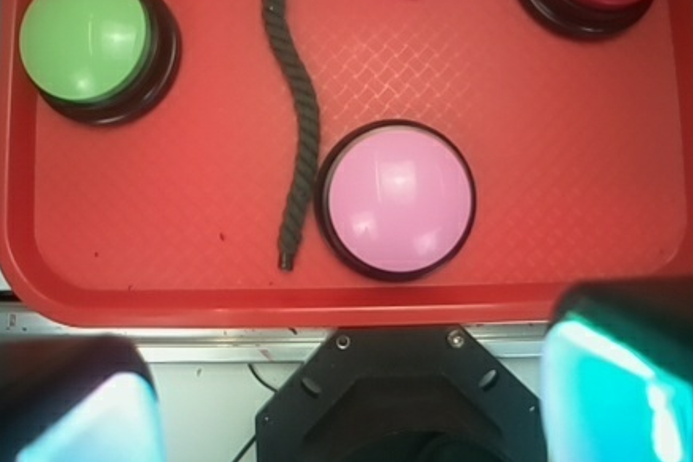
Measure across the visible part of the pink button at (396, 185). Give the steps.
True size ≈ 7.8 cm
Edge pixels: (396, 123), (396, 280)
Apparent size = 280 - 123 = 157 px
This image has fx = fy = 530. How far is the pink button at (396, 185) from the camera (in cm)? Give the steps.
Distance from the camera = focal length × true size / apparent size = 530 × 7.8 / 157 = 26.3 cm
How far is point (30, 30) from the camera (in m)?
0.27
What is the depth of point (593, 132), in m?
0.29
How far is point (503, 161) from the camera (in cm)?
29.0
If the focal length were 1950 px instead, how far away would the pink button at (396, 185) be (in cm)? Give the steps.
Distance from the camera = focal length × true size / apparent size = 1950 × 7.8 / 157 = 96.9 cm
